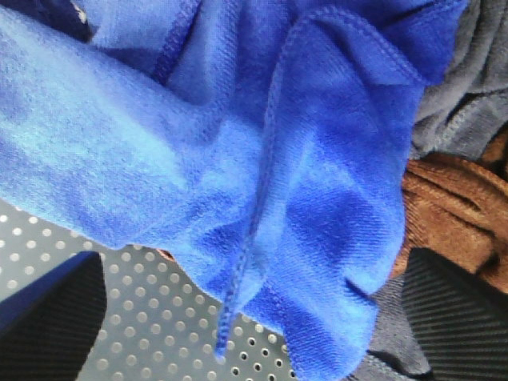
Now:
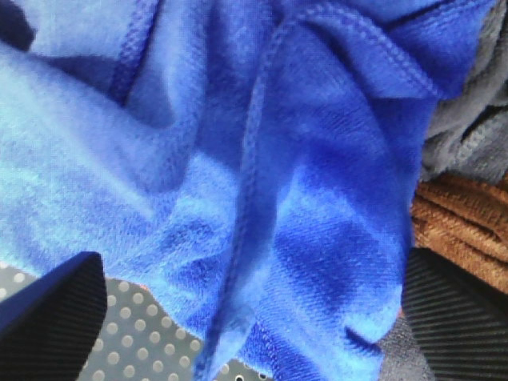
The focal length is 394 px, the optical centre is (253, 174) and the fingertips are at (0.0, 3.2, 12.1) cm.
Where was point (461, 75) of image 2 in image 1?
[441, 66]
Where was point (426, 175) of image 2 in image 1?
[416, 154]
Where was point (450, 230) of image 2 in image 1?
[436, 201]
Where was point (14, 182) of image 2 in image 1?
[66, 156]
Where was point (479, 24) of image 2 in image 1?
[455, 23]
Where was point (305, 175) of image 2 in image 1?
[312, 151]
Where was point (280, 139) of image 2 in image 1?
[293, 118]
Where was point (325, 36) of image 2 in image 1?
[330, 32]
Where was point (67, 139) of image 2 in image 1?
[117, 117]
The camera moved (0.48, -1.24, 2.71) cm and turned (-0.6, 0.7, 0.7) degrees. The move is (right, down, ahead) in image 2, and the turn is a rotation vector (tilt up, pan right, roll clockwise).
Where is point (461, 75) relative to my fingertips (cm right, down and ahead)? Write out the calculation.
Same point in image 1: (441, 66)
Lens distortion: small
Corrected for the turn = (441, 66) rotated by (0.6, -0.7, -0.7) degrees = (434, 60)
Parallax in x = 434 - 461 = -27 px
Pixels from centre = 434 - 253 = 181 px
Depth = (focal length * move right - pixels from centre * move ahead) / parallax = (394 * 0.48 - 181 * 2.71) / (-27) = (189.12 - 490.51) / (-27) = -301.39 / (-27) = 11.2 cm
Right of the camera = (x - centre x) * depth / focal length = (461 - 253) * 11.2 / 394 = 5.9 cm
Down from the camera = (y - centre y) * depth / focal length = (75 - 174) * 11.2 / 394 = -2.8 cm
From the fingertips = (right, down, depth) - fingertips = (5.9, -2.8, 11.2) - (0.0, 3.2, 12.1) = (5.9, -6.0, -0.9) cm
Between the fingers? no
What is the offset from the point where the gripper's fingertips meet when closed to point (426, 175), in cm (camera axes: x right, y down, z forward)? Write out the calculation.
Same point in image 1: (416, 154)
Lens distortion: small
Corrected for the turn = (416, 154) rotated by (0.6, -0.7, -0.7) degrees = (410, 148)
Parallax in y = 148 - 175 = -27 px
Pixels from centre = 148 - 174 = -26 px
Depth = (focal length * move down - pixels from centre * move ahead) / parallax = (394 * (-1.24) - (-26) * 2.71) / (-27) = (-488.56 - (-70.46)) / (-27) = -418.1 / (-27) = 15.5 cm
Right of the camera = (x - centre x) * depth / focal length = (426 - 253) * 15.5 / 394 = 6.8 cm
Down from the camera = (y - centre y) * depth / focal length = (175 - 174) * 15.5 / 394 = 0.0 cm
From the fingertips = (right, down, depth) - fingertips = (6.8, 0.0, 15.5) - (0.0, 3.2, 12.1) = (6.8, -3.2, 3.4) cm
Between the fingers? no
